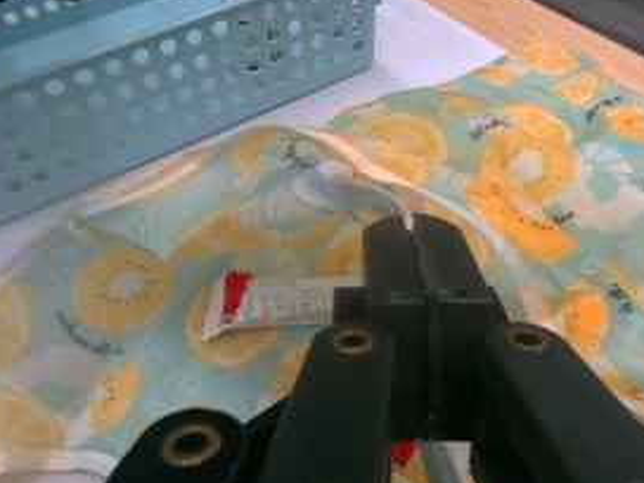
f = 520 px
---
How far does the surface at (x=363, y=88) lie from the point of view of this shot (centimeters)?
Approximately 35.3 centimeters.
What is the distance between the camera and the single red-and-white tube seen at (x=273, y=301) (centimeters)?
Approximately 23.2 centimeters.
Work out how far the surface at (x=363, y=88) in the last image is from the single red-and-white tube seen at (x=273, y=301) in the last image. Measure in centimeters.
Approximately 18.6 centimeters.
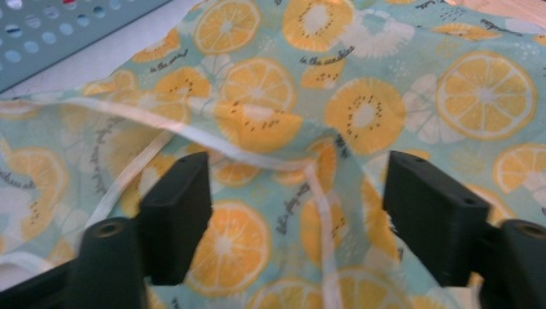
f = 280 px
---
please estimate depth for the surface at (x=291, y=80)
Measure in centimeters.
Approximately 17.7 centimeters.
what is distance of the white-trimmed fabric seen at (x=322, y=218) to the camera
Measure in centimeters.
Approximately 15.3 centimeters.
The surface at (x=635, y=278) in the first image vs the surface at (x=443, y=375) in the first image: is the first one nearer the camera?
No.
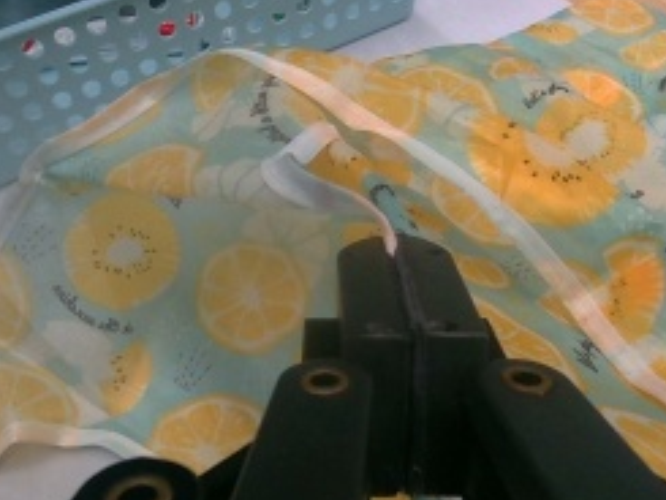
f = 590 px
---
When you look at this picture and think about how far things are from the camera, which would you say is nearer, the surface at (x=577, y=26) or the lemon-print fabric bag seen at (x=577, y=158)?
The lemon-print fabric bag seen at (x=577, y=158).
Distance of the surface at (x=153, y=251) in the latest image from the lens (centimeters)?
Approximately 23.4 centimeters.
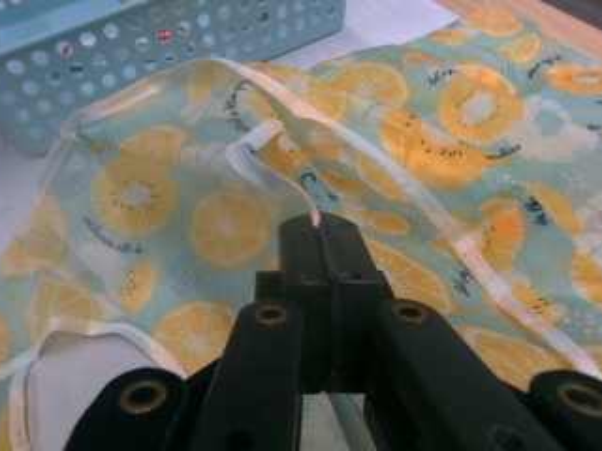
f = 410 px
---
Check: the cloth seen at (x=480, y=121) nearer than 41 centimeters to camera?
Yes.
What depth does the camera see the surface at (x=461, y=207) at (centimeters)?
Approximately 22.5 centimeters.
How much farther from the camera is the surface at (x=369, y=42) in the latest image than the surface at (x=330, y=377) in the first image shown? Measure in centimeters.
27.6 centimeters.
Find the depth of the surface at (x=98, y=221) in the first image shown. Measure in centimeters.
Approximately 24.0 centimeters.
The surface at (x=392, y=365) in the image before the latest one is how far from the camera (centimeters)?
Approximately 8.1 centimeters.
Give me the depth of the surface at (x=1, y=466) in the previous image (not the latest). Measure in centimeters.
Approximately 22.4 centimeters.
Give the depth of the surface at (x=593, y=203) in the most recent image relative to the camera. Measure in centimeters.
Approximately 21.3 centimeters.
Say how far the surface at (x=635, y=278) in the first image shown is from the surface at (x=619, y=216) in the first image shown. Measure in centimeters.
Approximately 2.8 centimeters.
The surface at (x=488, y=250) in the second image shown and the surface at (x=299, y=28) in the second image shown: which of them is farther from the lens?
The surface at (x=299, y=28) in the second image shown.
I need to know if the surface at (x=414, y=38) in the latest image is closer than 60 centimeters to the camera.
Yes.
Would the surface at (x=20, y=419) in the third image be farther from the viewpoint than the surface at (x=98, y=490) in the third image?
Yes.
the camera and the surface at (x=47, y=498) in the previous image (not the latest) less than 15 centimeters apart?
No.
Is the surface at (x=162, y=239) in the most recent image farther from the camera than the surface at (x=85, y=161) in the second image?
Yes.
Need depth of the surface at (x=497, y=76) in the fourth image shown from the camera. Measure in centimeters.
Approximately 29.8 centimeters.
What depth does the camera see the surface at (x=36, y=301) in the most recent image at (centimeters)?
Approximately 21.9 centimeters.
